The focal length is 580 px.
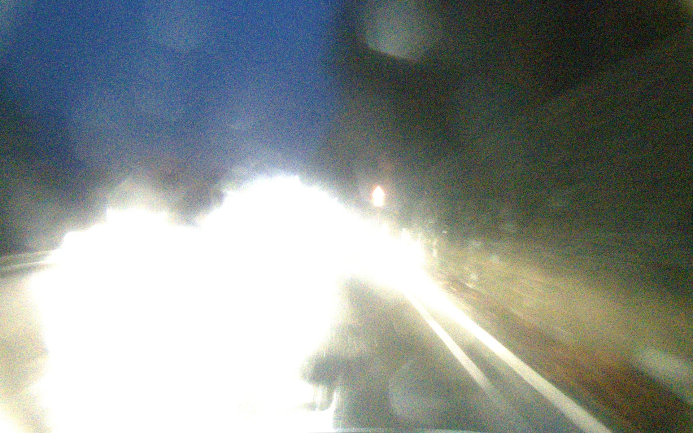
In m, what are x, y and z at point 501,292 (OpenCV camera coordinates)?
(2.38, 1.20, 9.27)

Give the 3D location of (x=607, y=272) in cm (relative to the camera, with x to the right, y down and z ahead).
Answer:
(254, 56, 580)

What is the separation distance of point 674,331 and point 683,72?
205 centimetres

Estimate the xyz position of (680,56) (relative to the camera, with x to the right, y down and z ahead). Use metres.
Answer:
(2.80, -1.27, 4.98)

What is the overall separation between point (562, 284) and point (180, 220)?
22.8 ft

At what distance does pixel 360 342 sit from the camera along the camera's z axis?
275 inches

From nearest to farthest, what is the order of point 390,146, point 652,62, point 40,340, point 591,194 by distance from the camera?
point 652,62
point 591,194
point 40,340
point 390,146

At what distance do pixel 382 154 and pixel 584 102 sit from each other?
37717mm

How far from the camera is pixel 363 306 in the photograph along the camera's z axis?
9741 mm

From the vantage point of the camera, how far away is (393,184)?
44.6m

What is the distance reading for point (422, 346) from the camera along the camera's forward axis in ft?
22.1

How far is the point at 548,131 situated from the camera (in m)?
8.04

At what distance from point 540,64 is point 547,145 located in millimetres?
6938

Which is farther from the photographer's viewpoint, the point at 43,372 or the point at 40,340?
the point at 40,340

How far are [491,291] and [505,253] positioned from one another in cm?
73

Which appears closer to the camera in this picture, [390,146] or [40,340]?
[40,340]

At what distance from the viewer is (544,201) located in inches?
311

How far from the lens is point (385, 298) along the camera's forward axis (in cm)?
1084

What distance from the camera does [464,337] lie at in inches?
278

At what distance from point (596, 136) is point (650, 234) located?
1702mm

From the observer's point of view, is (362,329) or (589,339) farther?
(362,329)

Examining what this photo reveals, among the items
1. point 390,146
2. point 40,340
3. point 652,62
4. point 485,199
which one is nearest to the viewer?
point 652,62

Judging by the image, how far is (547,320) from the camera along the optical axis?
712cm
